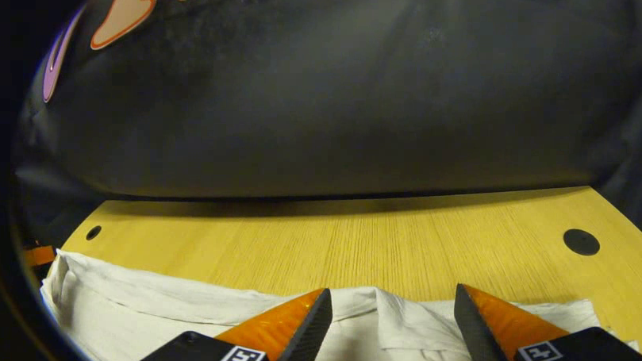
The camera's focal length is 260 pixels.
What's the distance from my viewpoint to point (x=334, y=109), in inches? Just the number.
9.0
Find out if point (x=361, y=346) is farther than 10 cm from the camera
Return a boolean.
True
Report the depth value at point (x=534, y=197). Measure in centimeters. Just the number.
27.4
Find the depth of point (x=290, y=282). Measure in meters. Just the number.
0.225
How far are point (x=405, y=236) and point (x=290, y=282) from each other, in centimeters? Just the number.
13.7
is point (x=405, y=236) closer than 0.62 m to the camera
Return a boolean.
True
